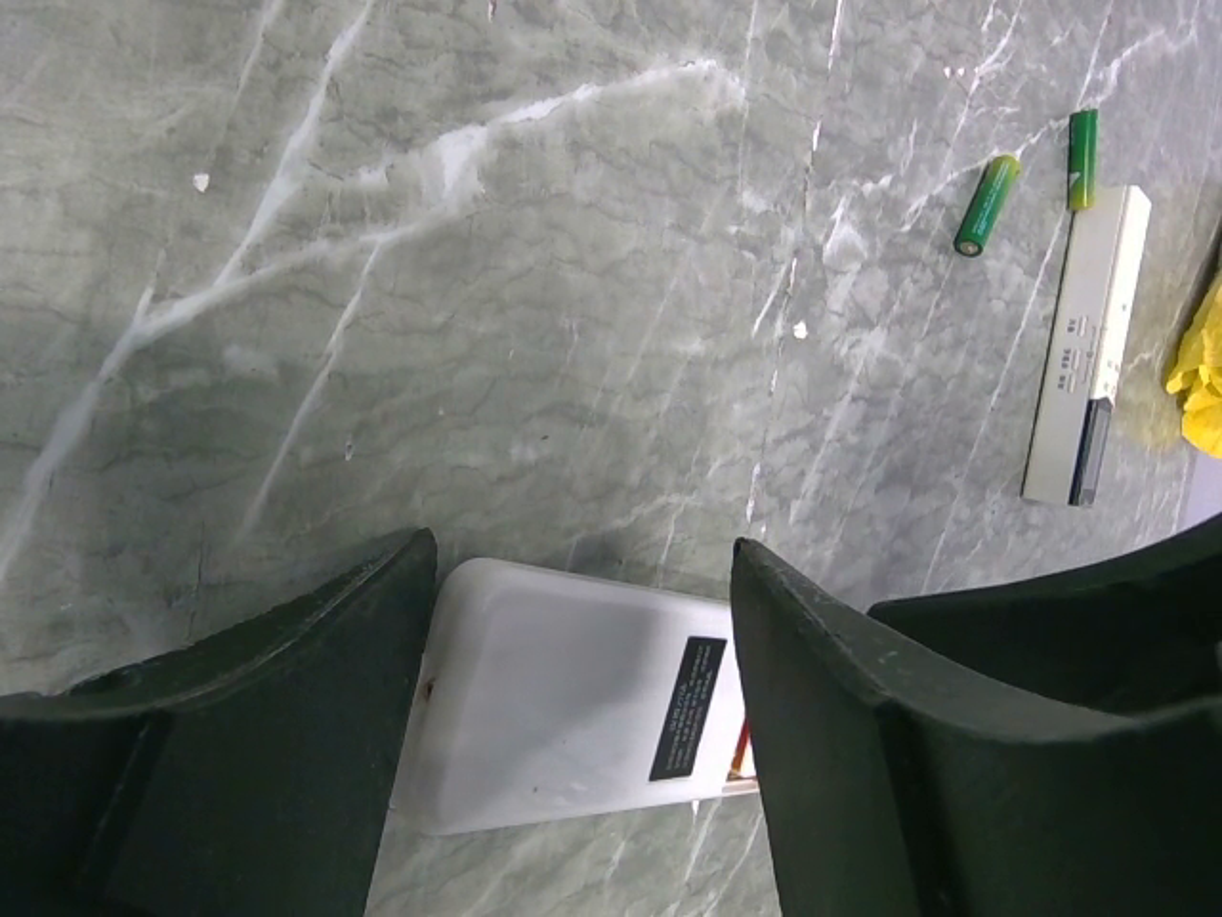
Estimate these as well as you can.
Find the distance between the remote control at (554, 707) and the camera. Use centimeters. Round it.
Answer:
16 cm
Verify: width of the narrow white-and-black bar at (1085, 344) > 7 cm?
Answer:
No
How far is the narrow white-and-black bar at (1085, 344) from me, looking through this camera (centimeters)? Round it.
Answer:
35 cm
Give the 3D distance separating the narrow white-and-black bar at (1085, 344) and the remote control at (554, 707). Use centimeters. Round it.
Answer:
32 cm
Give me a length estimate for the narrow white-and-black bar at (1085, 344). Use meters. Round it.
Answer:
0.15 m
